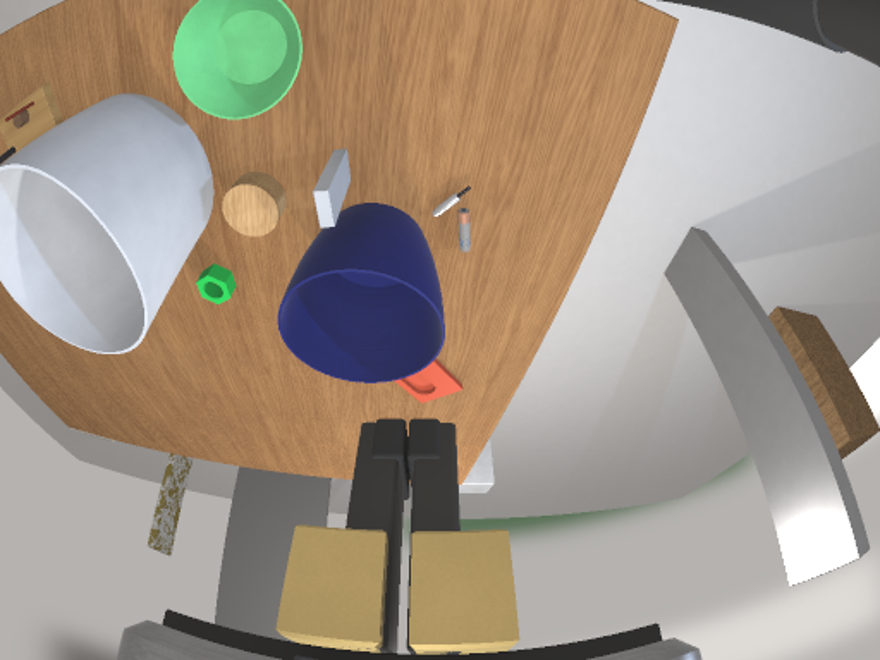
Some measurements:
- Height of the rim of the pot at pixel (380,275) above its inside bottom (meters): 0.111 meters
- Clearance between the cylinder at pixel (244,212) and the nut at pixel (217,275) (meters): 0.078 meters
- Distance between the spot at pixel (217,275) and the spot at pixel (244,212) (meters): 0.103 meters
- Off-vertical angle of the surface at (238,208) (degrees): 90 degrees
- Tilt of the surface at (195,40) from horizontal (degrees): 57 degrees
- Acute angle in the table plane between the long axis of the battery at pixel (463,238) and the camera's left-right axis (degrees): 86 degrees
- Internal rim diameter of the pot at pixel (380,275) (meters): 0.128 meters
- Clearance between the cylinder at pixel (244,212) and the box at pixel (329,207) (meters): 0.053 meters
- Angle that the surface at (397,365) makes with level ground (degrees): 88 degrees
